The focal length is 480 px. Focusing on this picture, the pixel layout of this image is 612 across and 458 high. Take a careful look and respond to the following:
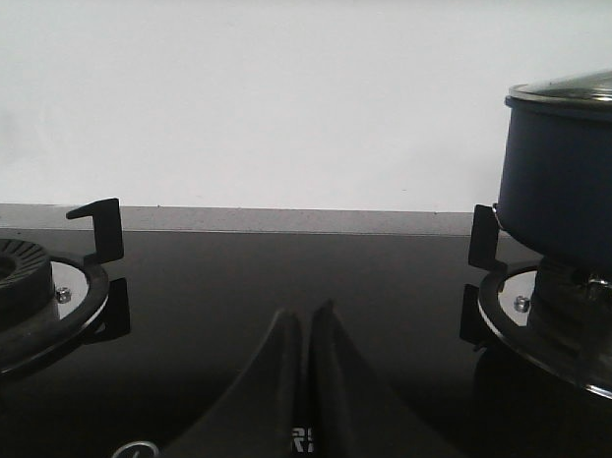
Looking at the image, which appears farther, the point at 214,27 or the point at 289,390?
the point at 214,27

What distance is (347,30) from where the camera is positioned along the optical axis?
1.668ft

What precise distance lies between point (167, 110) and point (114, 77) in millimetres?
64

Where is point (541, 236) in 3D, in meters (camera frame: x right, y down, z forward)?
(0.134, 0.004, 0.276)

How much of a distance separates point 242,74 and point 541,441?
1.420 ft

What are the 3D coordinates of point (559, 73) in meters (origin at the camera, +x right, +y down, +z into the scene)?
(0.279, -0.172, 0.528)

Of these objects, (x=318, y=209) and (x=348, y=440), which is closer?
(x=348, y=440)

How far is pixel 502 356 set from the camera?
289mm

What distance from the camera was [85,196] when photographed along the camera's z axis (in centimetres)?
56.3

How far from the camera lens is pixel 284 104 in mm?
531

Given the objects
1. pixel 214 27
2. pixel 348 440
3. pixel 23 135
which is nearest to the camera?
pixel 348 440

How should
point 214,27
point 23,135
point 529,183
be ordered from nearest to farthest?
point 529,183 → point 214,27 → point 23,135

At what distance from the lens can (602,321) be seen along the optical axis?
0.27 m

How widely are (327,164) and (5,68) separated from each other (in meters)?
0.36

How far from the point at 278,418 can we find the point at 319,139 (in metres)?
0.50

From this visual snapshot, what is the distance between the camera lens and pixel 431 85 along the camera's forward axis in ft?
1.74

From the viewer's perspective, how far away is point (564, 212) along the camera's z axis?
0.26m

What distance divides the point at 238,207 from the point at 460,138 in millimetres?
270

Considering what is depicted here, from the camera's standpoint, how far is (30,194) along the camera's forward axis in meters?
0.56

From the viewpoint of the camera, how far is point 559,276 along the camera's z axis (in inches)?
11.89

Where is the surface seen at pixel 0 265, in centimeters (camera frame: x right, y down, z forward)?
(-20.7, 2.5, 33.1)

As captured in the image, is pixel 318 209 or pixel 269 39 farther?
pixel 318 209

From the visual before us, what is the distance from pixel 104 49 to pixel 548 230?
46.0 centimetres
